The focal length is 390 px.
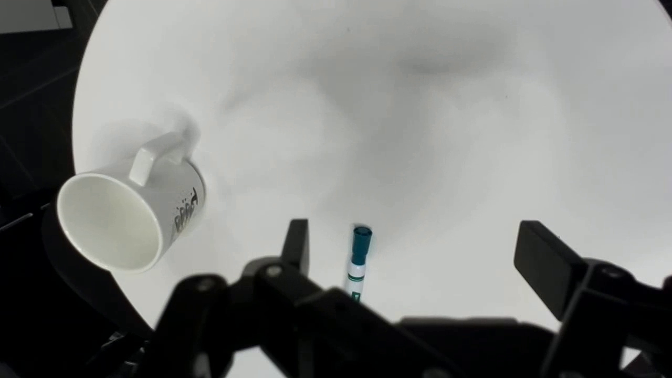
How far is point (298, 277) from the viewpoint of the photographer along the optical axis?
0.112 m

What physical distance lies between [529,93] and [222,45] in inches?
9.84

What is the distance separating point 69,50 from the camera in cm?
107.4

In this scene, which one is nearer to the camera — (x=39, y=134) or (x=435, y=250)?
(x=435, y=250)

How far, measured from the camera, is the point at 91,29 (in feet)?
3.416

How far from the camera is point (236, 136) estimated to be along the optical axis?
1.169 ft

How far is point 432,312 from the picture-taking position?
396 millimetres

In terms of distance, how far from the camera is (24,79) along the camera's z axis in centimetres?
113.2

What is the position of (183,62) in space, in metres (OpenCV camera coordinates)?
(-0.136, -0.112, 0.337)

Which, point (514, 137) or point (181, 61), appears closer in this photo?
point (514, 137)

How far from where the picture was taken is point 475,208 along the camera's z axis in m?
0.341

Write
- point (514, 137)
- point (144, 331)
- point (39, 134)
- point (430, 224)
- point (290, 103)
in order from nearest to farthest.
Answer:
point (514, 137) → point (290, 103) → point (430, 224) → point (144, 331) → point (39, 134)

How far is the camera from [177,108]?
1.167 ft

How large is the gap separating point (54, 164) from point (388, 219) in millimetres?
1308

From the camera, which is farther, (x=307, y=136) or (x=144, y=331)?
(x=144, y=331)

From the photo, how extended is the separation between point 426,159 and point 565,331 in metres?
0.255

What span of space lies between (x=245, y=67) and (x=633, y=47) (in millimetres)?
289

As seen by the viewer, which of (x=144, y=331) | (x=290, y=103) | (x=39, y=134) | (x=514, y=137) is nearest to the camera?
(x=514, y=137)

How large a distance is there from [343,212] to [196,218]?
0.158m

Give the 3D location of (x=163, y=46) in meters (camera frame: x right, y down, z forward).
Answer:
(-0.152, -0.124, 0.334)

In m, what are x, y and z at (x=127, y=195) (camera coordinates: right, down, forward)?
(-0.204, 0.005, 0.370)

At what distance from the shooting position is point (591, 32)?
0.882 feet

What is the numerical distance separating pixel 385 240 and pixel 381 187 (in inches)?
2.20
